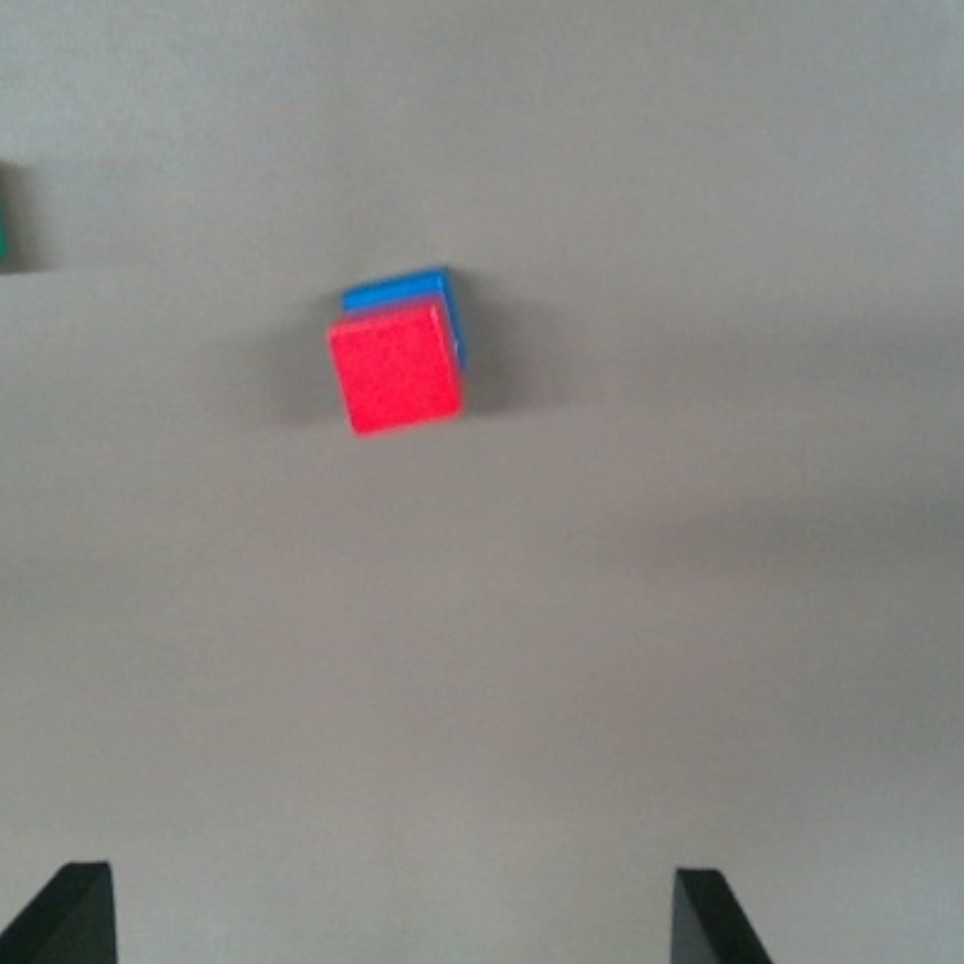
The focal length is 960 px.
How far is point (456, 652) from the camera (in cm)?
57.0
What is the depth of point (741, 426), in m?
0.517
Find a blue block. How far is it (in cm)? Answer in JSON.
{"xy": [424, 284], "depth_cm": 44.8}
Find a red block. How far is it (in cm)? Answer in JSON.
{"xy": [392, 352], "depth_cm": 41.4}
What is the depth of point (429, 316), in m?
0.408
